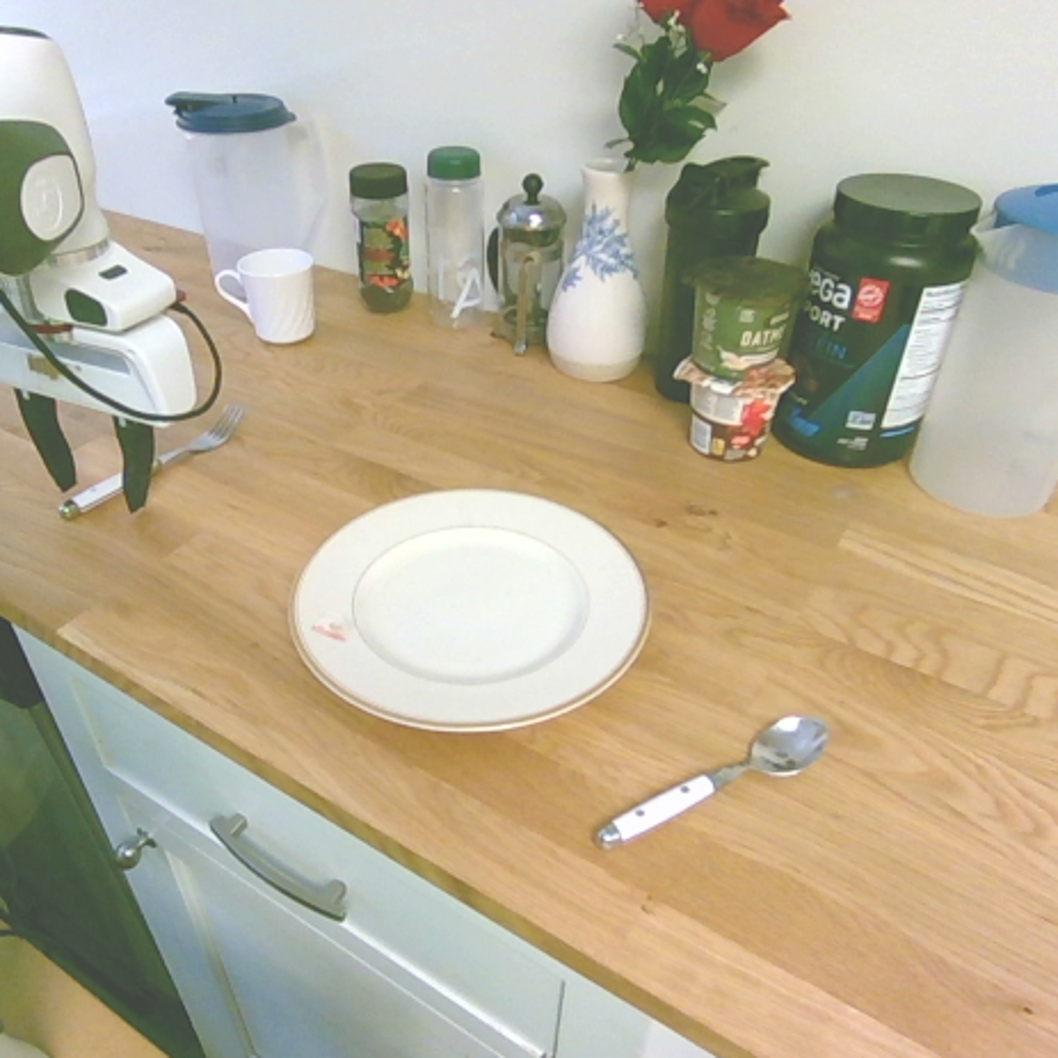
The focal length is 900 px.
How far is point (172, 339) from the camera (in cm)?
65.3
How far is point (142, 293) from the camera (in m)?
0.627
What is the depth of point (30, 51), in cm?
54.8
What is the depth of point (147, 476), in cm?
73.2
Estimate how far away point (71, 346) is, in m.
0.663
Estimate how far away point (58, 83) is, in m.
0.570
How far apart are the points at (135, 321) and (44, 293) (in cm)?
6.2
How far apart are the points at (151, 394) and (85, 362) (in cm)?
6.2
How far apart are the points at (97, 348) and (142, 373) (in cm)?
4.7
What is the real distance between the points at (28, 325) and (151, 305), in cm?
9.5
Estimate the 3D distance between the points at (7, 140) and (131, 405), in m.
0.203
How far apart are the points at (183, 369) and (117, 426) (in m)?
0.078
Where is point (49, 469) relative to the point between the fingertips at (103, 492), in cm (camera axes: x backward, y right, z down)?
0.5, -4.4, -1.9
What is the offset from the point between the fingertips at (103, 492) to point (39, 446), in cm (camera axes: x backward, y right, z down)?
1.7, -4.6, -3.7
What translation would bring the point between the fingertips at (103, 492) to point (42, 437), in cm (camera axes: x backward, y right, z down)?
2.4, -4.1, -4.3
